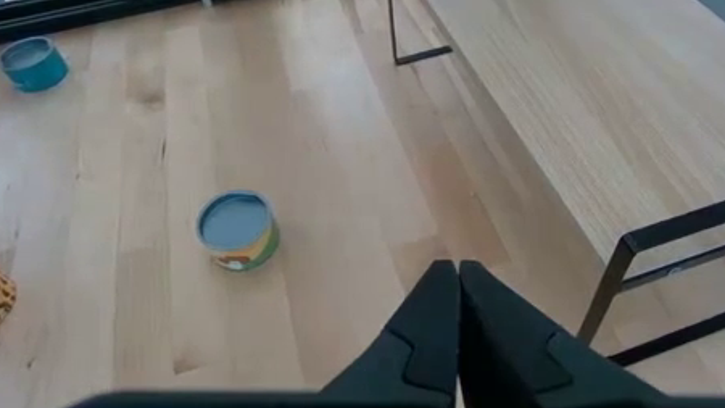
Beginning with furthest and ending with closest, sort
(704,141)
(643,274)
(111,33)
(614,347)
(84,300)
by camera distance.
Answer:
(111,33)
(84,300)
(614,347)
(704,141)
(643,274)

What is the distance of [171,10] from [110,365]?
0.516 metres

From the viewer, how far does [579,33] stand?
1.241ft

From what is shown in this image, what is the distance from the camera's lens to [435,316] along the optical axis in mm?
75

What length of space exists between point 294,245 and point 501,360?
411 mm

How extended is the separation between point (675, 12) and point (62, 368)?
0.558 m

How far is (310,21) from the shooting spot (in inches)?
27.19

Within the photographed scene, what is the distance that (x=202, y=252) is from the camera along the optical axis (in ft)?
1.578

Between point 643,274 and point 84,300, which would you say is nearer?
point 643,274

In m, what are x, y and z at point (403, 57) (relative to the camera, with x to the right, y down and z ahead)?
(0.051, -0.178, 0.623)

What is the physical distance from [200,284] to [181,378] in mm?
81

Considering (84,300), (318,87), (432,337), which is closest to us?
(432,337)

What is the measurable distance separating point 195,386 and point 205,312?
61mm

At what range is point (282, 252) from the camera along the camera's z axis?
47.0cm

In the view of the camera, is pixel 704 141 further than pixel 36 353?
No

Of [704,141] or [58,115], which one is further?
[58,115]

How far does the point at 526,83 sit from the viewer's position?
1.152 ft

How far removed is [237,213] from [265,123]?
0.482 feet

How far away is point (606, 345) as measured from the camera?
381 mm

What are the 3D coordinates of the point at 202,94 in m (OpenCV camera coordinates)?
(-0.187, -0.129, 0.622)

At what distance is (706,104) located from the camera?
0.319 metres

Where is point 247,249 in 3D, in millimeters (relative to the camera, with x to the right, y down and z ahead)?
(-96, 38, 444)

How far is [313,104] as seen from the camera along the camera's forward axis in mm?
588
